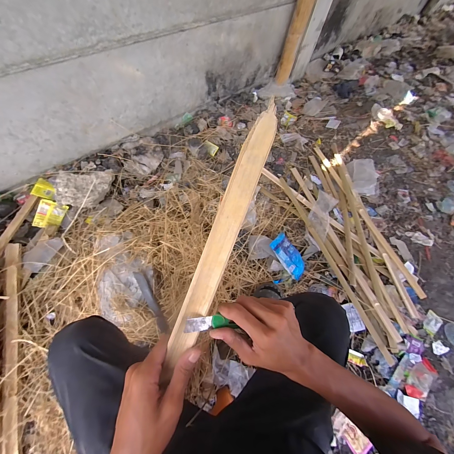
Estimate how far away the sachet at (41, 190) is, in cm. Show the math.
Edge pixels: (33, 185), (55, 192)
True size ≈ 10.3 cm
Size in pixels = √((55 - 33)² + (192 - 185)²) = 23 px
Focal length ≈ 210 px
Distance from the camera = focal length · true size / size in pixels = 210 · 10.3 / 23 = 94.0 cm
